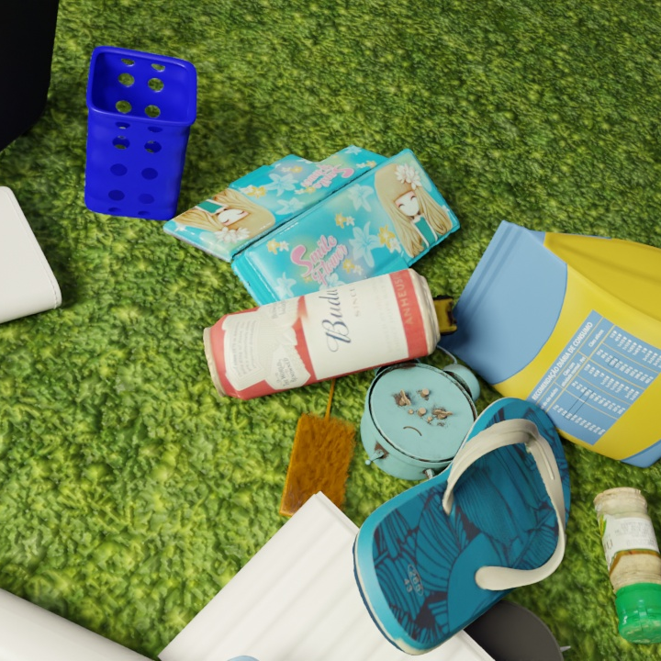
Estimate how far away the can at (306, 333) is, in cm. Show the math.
Edges: (208, 364), (434, 308)
Real span ≈ 17.5 cm
Span in the image = √((434 - 208)² + (364 - 308)²) = 233 px
Focal length ≈ 840 px
Depth = focal length · real span / span in the image = 840 · 17.5 / 233 = 63.1 cm
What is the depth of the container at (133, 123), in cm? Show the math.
Edges: (137, 51), (137, 218)
Real span ≈ 14.1 cm
Span in the image = 218 - 51 = 167 px
Depth = focal length · real span / span in the image = 840 · 14.1 / 167 = 70.9 cm
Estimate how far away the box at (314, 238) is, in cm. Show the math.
Edges: (167, 232), (421, 167)
Real span ≈ 23.4 cm
Span in the image = √((421 - 167)² + (232 - 167)²) = 262 px
Depth = focal length · real span / span in the image = 840 · 23.4 / 262 = 75.0 cm
